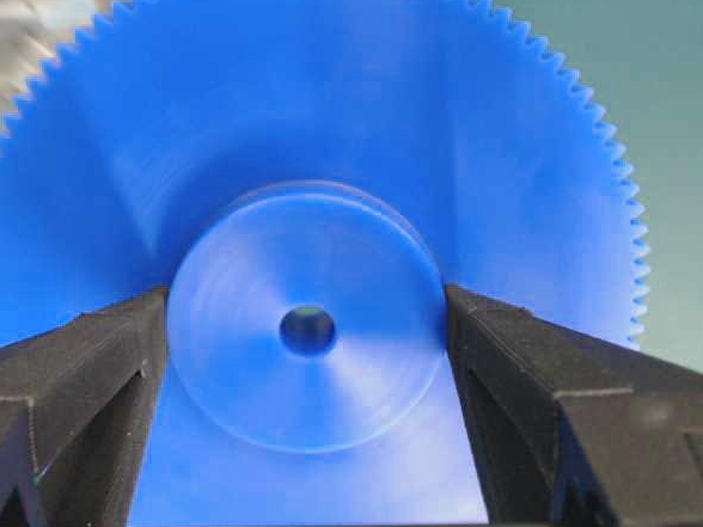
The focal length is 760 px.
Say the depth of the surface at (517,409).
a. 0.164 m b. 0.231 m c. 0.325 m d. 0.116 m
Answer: d
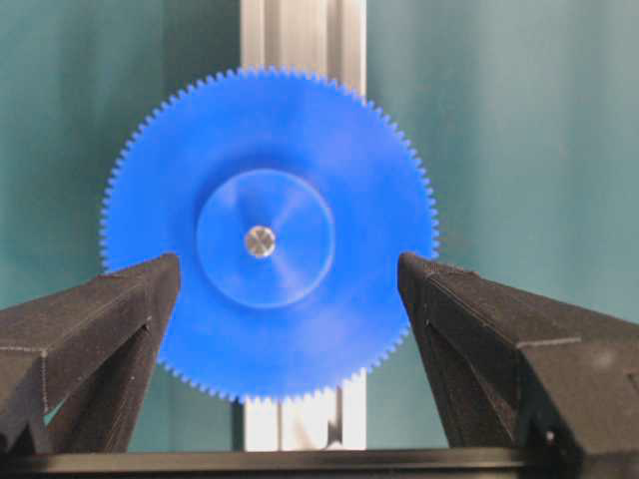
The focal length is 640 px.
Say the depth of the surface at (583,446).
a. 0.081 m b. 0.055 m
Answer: a
